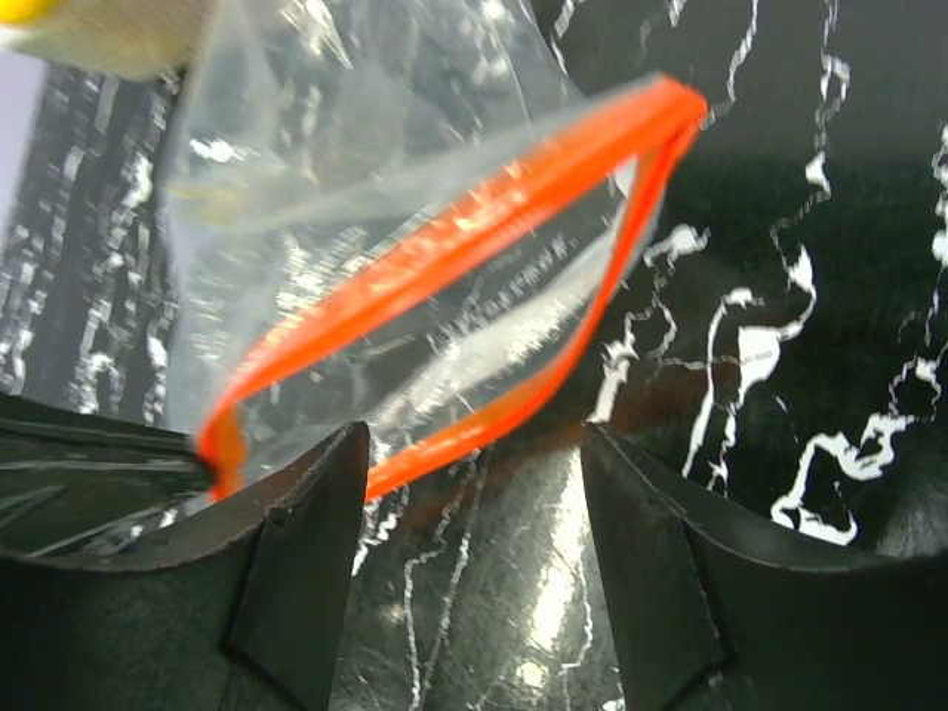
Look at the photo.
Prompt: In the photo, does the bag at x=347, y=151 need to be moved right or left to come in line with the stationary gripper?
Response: right

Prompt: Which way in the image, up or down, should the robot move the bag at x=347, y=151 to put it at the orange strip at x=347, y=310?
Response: down

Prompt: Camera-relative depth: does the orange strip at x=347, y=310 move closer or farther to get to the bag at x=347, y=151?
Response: farther

